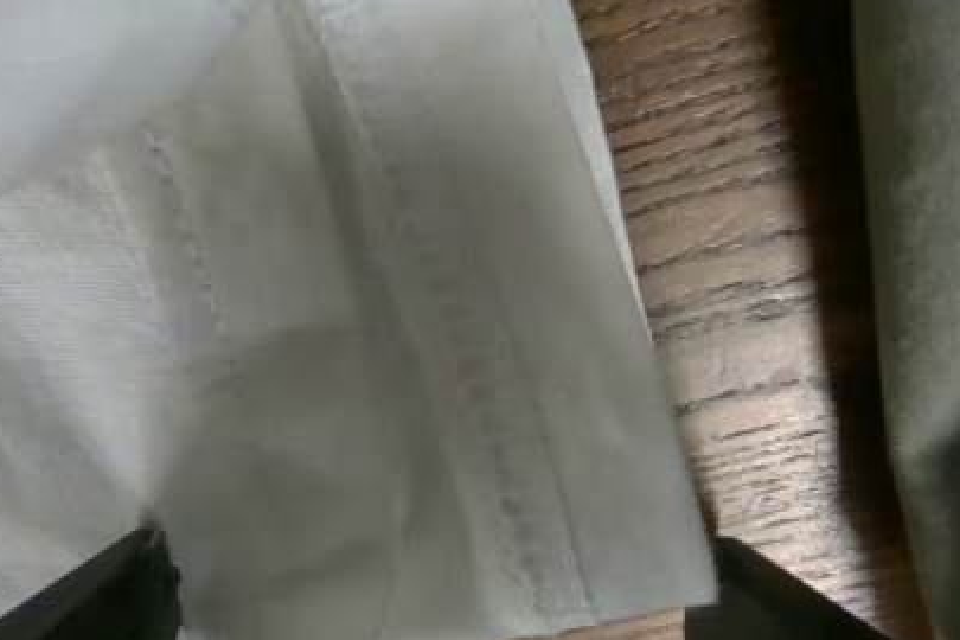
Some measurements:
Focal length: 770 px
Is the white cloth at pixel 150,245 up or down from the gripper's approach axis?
Up.
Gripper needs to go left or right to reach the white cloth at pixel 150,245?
Left.
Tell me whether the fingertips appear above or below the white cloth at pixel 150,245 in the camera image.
Below.
